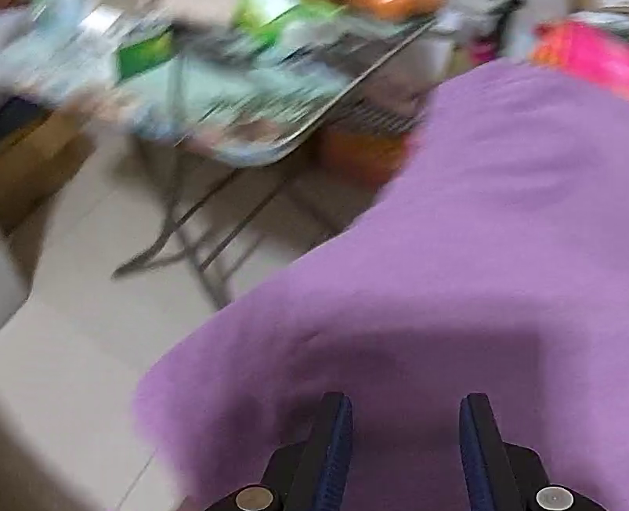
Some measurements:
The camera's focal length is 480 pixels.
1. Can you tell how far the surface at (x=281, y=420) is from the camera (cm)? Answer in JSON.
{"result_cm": 12.1}
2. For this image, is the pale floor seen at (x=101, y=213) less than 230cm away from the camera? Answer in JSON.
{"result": true}
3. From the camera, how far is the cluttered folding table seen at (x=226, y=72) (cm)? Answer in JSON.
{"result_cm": 55.8}
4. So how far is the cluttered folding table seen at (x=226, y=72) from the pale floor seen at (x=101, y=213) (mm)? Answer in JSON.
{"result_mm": 824}
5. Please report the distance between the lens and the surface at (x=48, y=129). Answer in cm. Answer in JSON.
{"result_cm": 114.0}
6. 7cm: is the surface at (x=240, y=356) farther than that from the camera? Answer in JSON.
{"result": true}
